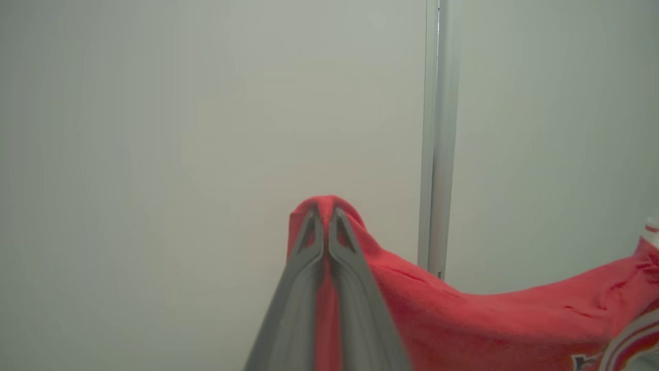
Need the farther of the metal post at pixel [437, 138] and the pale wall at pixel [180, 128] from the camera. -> metal post
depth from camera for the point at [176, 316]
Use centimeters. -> 38.8
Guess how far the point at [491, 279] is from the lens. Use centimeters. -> 58.1
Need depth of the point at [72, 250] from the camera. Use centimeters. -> 32.9
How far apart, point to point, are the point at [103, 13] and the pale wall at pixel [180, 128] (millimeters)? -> 164
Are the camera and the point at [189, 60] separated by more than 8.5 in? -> Yes
